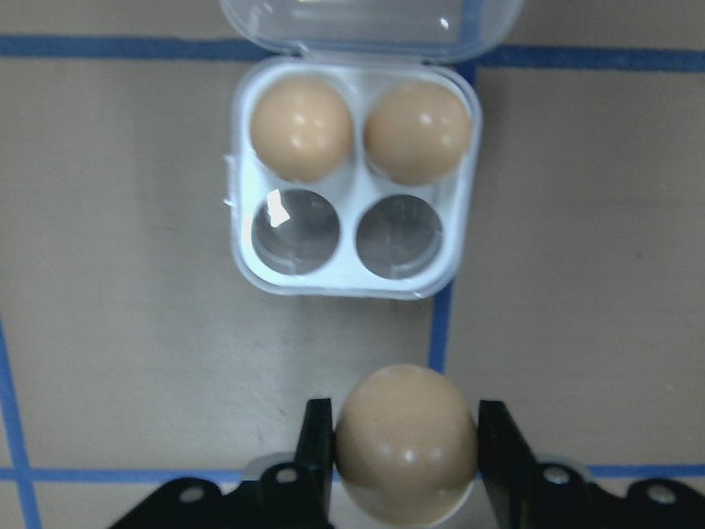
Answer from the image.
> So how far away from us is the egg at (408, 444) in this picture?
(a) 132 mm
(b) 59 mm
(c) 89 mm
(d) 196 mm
(a) 132 mm
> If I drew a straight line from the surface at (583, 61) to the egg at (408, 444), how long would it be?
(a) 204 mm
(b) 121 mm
(a) 204 mm
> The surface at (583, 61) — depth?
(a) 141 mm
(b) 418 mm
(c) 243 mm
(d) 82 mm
(c) 243 mm
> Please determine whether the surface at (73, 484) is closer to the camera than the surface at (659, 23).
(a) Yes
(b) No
(b) No
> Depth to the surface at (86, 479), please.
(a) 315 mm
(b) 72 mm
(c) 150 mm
(a) 315 mm
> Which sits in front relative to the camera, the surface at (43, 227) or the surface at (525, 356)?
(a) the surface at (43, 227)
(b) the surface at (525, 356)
(a) the surface at (43, 227)
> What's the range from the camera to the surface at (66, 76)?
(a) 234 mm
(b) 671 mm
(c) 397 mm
(a) 234 mm
